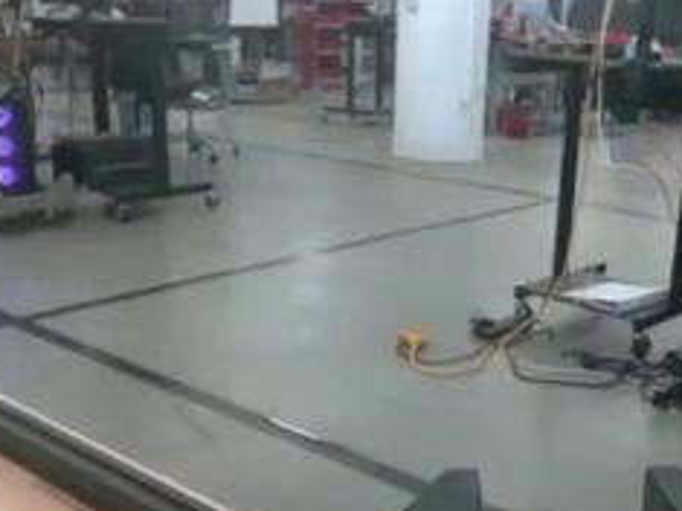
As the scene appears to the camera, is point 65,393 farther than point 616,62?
No

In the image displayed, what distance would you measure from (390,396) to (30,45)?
2834 mm

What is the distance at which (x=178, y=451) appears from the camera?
237.8cm

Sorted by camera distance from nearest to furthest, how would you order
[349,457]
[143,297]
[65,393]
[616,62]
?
[349,457] → [65,393] → [616,62] → [143,297]

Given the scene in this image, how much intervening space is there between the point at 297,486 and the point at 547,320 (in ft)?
4.988

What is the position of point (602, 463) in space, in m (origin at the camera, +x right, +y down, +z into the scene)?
(0.670, 0.531, 2.318)

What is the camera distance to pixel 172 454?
2.361 m

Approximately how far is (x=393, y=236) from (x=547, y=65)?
1580 mm

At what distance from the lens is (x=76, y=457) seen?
51.7 centimetres

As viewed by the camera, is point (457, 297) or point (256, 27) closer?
point (457, 297)

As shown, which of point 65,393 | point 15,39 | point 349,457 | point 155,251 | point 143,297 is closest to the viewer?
point 349,457

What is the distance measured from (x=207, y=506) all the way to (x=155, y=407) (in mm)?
2236

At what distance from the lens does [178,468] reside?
2278mm

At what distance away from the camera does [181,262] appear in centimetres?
400.2

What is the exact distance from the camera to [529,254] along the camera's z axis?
433.1 cm

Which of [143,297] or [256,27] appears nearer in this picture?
[143,297]

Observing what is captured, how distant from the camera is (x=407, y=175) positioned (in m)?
5.784

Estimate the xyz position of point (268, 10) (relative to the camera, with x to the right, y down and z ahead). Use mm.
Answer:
(-394, -1403, 5666)

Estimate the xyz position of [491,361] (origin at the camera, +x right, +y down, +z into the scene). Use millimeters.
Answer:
(495, 345, 3024)

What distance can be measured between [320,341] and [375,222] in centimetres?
170.3

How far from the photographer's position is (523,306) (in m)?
3.439

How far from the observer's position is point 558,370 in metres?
2.952

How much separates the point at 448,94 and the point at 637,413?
10.724ft
